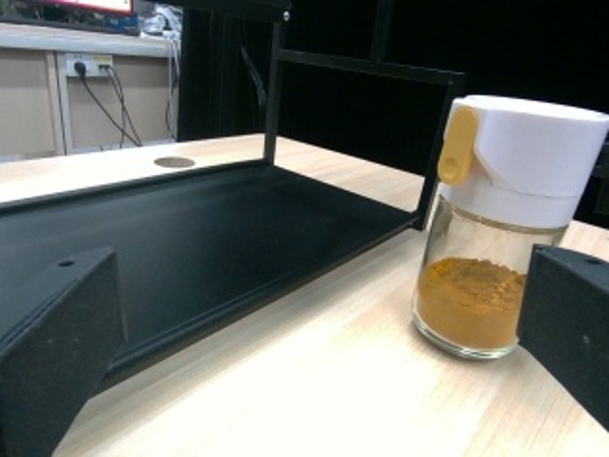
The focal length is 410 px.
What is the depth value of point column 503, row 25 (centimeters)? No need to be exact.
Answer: ~102 cm.
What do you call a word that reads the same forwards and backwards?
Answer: A palindrome
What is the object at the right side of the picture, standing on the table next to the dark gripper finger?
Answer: A glass spice jar
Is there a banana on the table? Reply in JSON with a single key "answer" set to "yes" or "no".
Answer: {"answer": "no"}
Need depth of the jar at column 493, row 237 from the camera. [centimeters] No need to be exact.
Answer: ~19 cm.
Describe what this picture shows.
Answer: A black metal rack and a glass jar of brownish-yellow powder with a white lid stand on a light wooden table, with dark gripper fingers at the edges of the view.
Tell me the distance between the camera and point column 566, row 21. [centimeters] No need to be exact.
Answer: ~94 cm.
